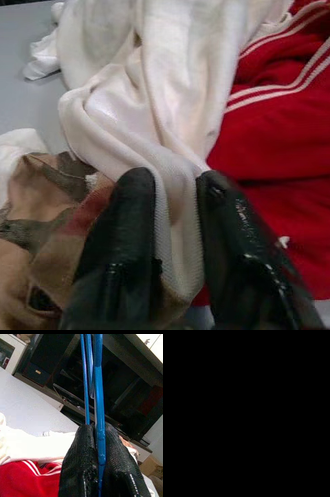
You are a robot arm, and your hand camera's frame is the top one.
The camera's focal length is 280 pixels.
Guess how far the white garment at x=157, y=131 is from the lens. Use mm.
Its depth is about 139 mm.
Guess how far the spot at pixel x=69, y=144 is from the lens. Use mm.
Its depth is about 150 mm.
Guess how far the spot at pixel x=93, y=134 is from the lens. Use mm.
Its depth is about 134 mm.
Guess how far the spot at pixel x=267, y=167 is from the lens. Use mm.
Its depth is about 135 mm.
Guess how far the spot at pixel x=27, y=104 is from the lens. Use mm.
Its depth is about 263 mm.
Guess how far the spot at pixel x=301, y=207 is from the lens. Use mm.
Its depth is about 137 mm.
